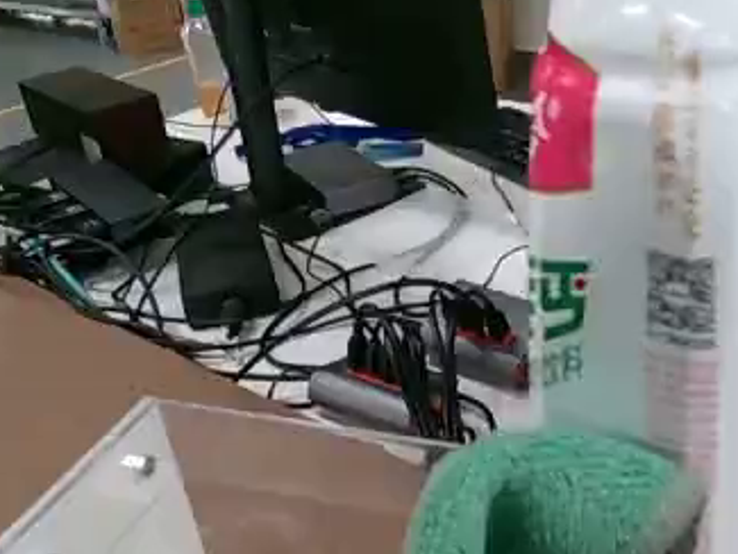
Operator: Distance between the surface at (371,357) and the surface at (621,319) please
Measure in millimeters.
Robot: 502
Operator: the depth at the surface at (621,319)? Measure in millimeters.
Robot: 139
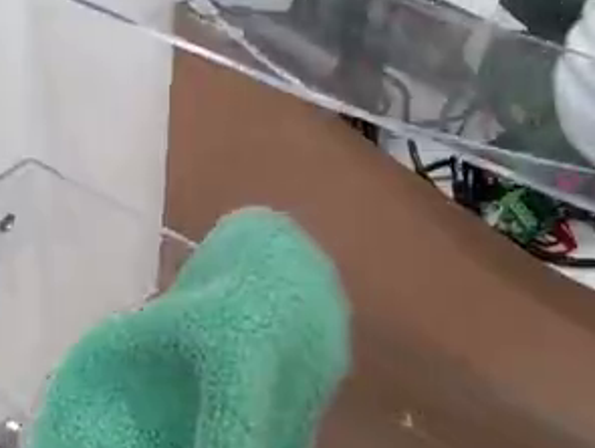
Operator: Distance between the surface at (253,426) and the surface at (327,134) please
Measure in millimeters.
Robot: 398
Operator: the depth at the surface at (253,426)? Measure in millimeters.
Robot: 137
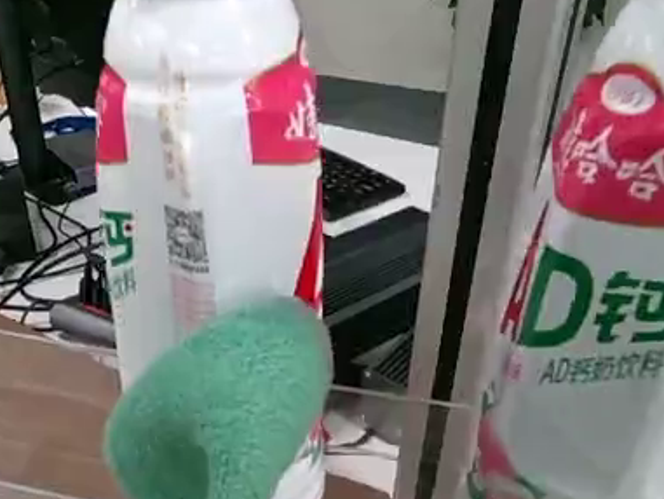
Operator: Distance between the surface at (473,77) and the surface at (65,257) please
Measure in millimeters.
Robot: 605
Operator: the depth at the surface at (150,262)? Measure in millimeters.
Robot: 162
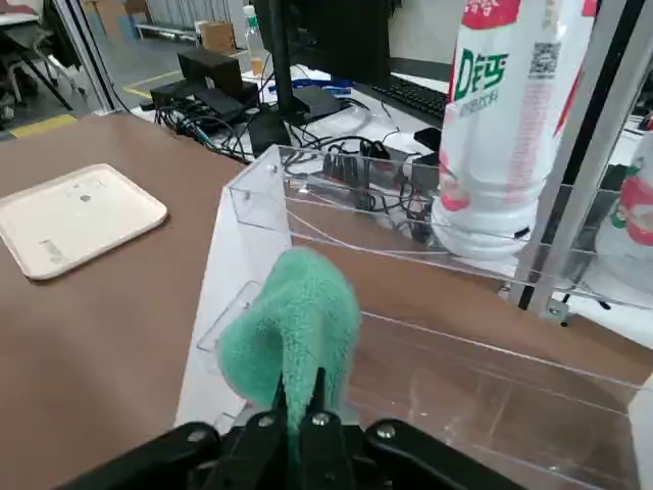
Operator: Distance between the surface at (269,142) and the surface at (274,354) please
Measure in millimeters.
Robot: 716
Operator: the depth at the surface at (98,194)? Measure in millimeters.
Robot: 716
